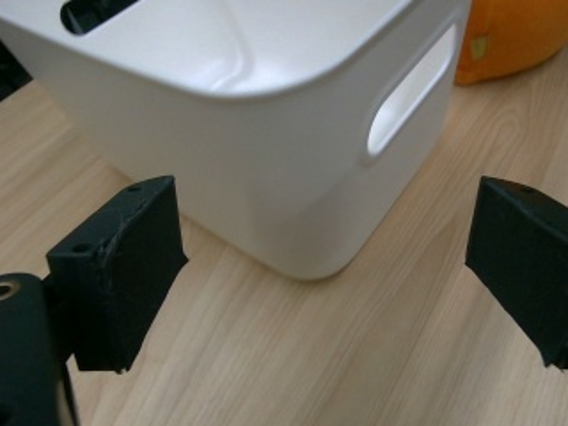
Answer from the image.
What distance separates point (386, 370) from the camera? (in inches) 8 in.
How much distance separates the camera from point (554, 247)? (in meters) 0.07 m.
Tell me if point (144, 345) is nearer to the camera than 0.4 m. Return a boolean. True
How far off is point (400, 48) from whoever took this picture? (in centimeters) 15 cm.
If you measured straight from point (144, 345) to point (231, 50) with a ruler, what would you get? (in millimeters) 274 mm.
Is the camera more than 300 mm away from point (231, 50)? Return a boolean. True
